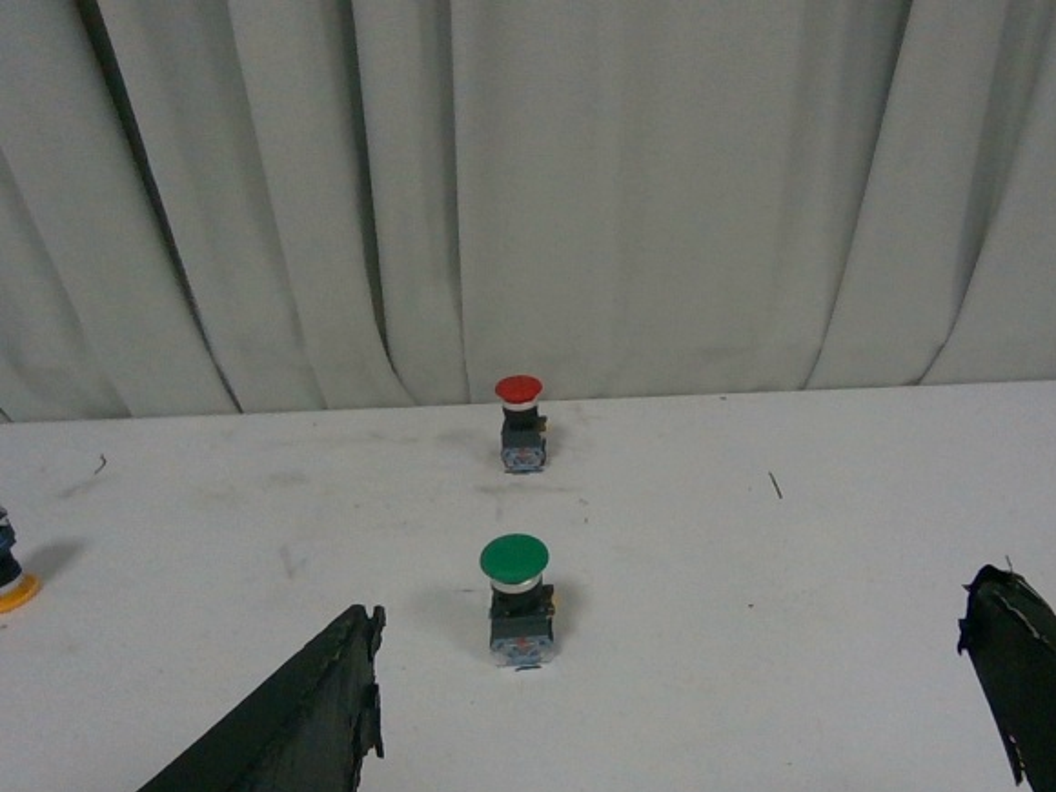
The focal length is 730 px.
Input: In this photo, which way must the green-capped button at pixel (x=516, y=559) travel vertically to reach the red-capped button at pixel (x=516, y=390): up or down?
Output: Up
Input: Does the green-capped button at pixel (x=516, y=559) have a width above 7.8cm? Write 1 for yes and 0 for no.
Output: 0
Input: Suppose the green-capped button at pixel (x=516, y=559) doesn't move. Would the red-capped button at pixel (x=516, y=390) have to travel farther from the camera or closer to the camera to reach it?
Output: Closer
